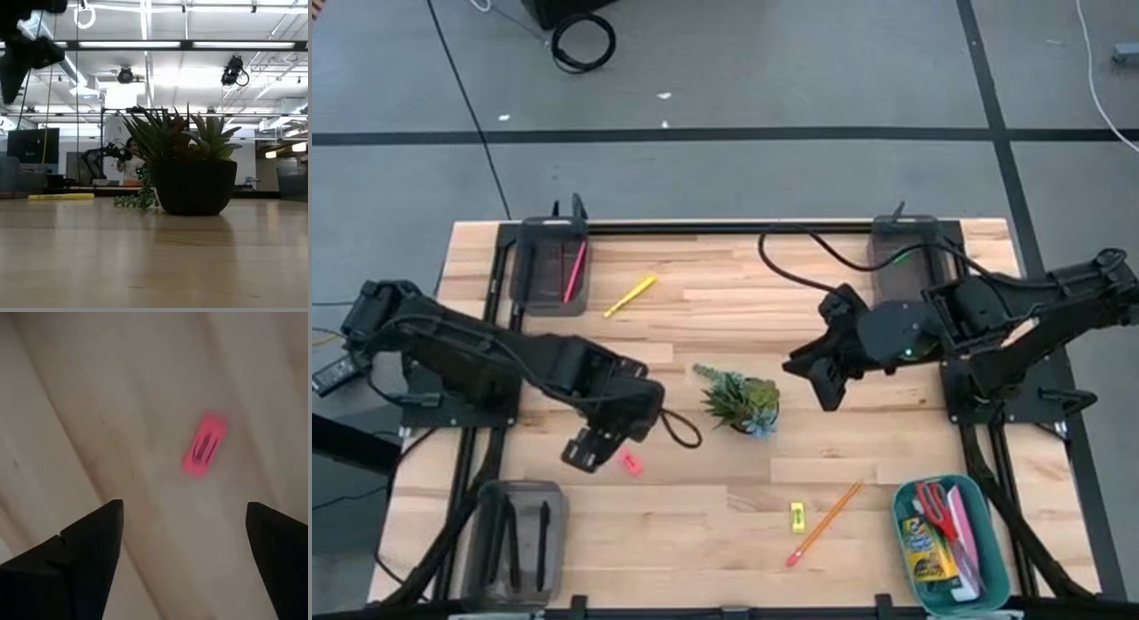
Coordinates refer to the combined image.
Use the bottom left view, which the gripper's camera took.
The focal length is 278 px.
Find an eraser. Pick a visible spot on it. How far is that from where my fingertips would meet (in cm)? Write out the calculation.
Where the fingertips would meet: at (190, 517), depth ≈ 11.0 cm
Eraser: at (203, 444), depth ≈ 23.3 cm
Ahead = object depth - fingertip depth = 23.3 - 11.0 = 12.3 cm
Right of the fingertips ≈ 2.3 cm
Down from the fingertips ≈ -3.9 cm
Total distance = √(ahead² + right² + down²) = √(12.3² + 2.3² + (-3.9)²) = 13.1 cm
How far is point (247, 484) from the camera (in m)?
0.245
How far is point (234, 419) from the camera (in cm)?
23.2
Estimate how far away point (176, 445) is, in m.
0.234
